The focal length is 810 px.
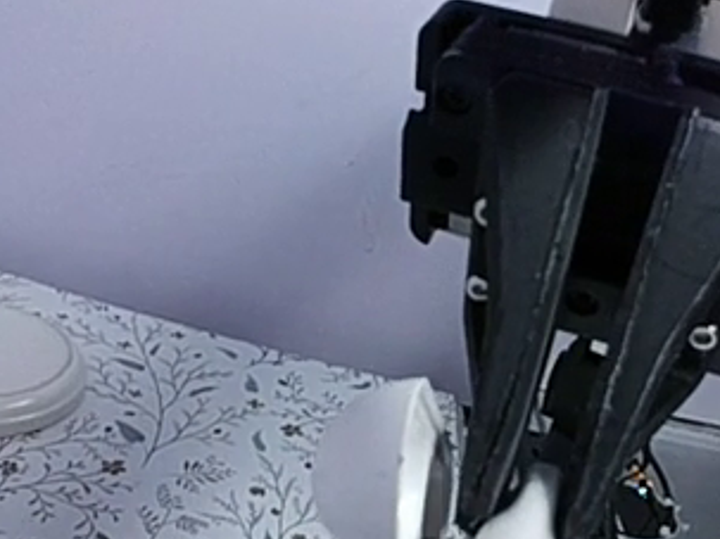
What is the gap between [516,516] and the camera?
0.364 ft

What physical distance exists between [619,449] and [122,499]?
46.3 cm

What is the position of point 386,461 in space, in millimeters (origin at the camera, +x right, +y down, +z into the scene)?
(3, 22, 93)

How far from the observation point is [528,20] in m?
0.166

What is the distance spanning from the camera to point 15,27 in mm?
776

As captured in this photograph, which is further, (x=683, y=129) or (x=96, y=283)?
(x=96, y=283)

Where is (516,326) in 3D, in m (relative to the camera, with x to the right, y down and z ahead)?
(0.024, 0.009, 0.123)

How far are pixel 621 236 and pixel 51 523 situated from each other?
0.428m

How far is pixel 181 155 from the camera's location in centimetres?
79.5

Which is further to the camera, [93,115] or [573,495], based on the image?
[93,115]

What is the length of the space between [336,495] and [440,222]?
10.9 cm

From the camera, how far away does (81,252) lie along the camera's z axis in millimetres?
836

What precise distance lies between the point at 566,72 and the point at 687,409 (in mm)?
786

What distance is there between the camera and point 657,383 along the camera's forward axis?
4.69 inches

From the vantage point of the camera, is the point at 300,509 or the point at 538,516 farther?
the point at 300,509

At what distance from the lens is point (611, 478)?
0.114 m

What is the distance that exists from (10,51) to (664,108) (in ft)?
2.610

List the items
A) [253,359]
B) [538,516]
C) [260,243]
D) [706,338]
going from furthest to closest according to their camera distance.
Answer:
[260,243] → [253,359] → [706,338] → [538,516]

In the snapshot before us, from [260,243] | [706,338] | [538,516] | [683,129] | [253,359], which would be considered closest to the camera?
[538,516]

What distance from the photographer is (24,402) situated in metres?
0.553

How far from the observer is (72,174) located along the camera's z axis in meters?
0.813

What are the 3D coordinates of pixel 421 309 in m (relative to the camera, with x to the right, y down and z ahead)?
(0.062, 0.041, 0.815)

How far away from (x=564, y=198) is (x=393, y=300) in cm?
68.4
